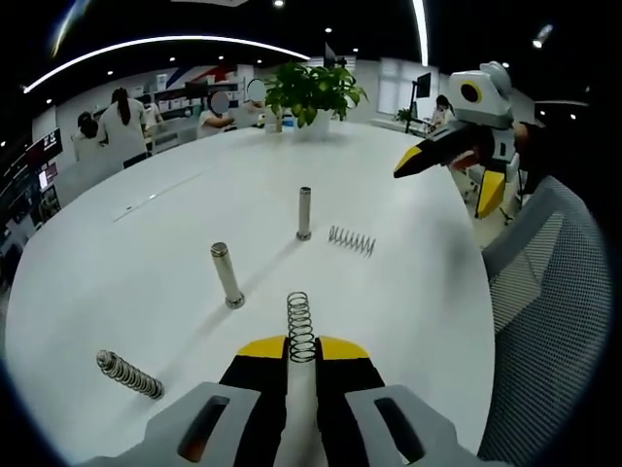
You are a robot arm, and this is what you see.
Depth to the point at (280, 91), please. [millimeters] No need to be exact.
Answer: 589 millimetres
What's the difference between how far the point at (259, 144) is and how far the point at (232, 410) is from the camera? [millimeters] No need to be exact.
Answer: 631 millimetres
Roughly how far is the spring at (300, 321) from the point at (280, 91) in the actual scene? [millimeters] No need to be exact.
Answer: 747 millimetres
What distance separates the spring at (300, 321) from the camera? [millimeters] No need to be exact.
Answer: 149 millimetres
Which is the far one, the point at (382, 253) or the point at (397, 333)?
Answer: the point at (382, 253)
